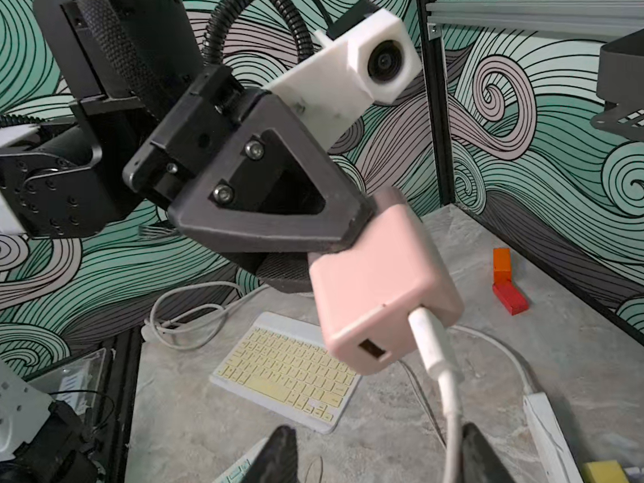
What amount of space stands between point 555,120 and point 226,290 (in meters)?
0.69

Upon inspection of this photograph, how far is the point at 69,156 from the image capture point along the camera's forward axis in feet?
0.80

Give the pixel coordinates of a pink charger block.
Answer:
[377, 296]

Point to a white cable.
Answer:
(428, 347)

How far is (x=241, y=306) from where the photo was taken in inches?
31.75

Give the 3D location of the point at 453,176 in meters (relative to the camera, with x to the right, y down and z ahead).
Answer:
(0.317, -0.145, 0.870)

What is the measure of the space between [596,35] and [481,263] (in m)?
0.38

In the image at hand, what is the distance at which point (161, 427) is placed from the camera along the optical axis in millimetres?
636

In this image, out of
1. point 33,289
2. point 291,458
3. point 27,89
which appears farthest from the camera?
point 33,289

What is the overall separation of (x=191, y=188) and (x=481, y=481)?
145 mm

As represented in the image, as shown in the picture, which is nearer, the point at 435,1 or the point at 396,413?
the point at 396,413

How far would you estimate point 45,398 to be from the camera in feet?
1.69

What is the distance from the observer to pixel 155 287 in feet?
2.69

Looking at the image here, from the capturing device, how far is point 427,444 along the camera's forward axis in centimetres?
47.4

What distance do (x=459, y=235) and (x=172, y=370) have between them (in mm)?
599

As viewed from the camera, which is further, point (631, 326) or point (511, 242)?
point (511, 242)

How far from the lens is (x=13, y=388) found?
48.0 centimetres

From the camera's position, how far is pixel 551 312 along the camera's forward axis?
0.55 m

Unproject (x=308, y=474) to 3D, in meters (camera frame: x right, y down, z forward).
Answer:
(-0.013, 0.276, 0.500)
